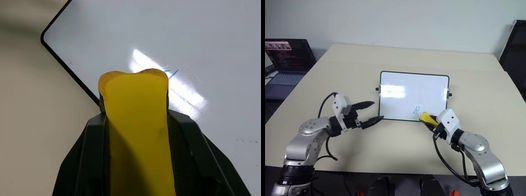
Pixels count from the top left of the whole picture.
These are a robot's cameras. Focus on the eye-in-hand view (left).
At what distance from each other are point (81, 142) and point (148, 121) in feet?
0.10

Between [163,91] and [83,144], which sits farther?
[163,91]

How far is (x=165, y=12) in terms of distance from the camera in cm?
20.6

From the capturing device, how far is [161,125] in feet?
0.30

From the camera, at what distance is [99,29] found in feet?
0.75

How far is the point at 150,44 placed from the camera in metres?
0.20

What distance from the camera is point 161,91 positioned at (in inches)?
3.79

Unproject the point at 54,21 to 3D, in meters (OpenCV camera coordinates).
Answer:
(-0.092, -0.093, 0.254)

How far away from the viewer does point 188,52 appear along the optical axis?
0.621ft

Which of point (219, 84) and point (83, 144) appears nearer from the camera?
point (83, 144)

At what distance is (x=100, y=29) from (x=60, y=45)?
0.05 m

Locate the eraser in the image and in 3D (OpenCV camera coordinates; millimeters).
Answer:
(139, 148), at (4, 21, 89)

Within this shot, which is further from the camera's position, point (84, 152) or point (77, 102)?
point (77, 102)

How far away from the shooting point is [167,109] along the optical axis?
9.8cm

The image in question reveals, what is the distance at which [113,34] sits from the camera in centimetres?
22.0

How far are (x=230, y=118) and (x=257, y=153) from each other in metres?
0.03

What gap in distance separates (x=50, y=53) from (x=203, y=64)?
0.16 meters

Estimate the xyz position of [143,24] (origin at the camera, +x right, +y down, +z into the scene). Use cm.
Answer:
(1.3, -7.2, 21.1)
